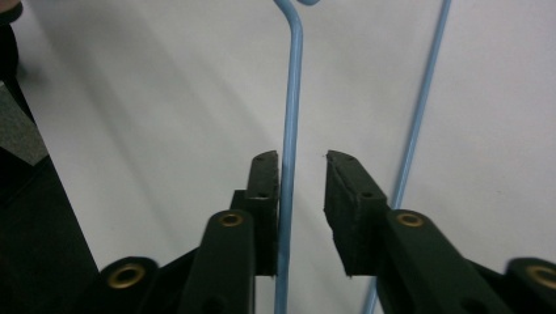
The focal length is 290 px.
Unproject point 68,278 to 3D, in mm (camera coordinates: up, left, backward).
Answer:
(-101, 174, -236)

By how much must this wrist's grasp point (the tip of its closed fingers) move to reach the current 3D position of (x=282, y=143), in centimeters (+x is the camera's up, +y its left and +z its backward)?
(1.4, 0.6, -5.2)

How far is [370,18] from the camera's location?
0.190m

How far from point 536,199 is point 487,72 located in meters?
0.077

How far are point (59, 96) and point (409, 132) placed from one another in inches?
8.89

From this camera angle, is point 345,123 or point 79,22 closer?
point 345,123

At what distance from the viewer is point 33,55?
0.206 metres

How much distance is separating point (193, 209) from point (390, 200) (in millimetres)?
105

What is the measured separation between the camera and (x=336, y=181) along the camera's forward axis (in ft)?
0.297

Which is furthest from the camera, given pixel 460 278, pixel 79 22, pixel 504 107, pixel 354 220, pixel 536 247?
pixel 79 22

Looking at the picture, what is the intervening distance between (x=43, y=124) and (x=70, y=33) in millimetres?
76

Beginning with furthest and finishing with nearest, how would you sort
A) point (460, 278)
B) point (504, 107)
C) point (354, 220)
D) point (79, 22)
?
point (79, 22)
point (504, 107)
point (354, 220)
point (460, 278)

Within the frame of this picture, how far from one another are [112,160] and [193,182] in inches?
2.15

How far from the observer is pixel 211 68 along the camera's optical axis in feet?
0.615

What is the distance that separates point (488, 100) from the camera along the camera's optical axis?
0.533 ft

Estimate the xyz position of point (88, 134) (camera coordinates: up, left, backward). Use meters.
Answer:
(0.014, 0.120, -0.179)

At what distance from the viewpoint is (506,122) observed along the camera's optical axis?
157 millimetres

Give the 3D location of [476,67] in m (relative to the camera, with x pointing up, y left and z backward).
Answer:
(0.054, -0.120, -0.170)

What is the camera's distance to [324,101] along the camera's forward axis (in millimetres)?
172

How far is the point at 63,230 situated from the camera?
0.250 m

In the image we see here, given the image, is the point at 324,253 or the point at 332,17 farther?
the point at 332,17

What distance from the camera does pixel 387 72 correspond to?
17.5cm

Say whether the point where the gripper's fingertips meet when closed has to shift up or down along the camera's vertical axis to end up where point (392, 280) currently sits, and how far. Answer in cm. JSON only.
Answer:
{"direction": "down", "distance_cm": 2.2}

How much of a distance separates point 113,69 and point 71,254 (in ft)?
0.539

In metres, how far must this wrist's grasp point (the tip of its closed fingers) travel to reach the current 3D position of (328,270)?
0.059

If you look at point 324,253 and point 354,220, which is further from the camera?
point 324,253

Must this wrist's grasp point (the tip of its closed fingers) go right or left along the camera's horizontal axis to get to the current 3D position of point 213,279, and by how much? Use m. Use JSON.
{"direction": "left", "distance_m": 0.021}
